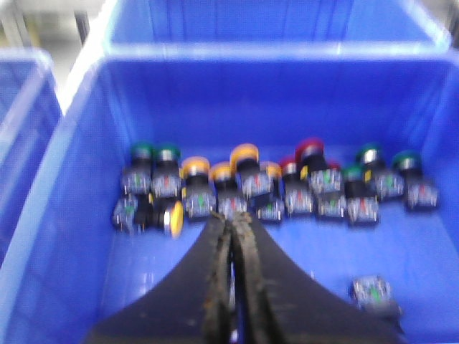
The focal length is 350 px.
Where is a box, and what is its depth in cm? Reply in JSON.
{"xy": [144, 24], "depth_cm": 59.8}
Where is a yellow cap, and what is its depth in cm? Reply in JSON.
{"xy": [247, 150], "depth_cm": 44.3}
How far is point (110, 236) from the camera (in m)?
0.395
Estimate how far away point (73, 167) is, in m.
0.306
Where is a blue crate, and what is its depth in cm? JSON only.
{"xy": [29, 107], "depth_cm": 33.3}
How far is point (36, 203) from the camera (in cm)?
25.6
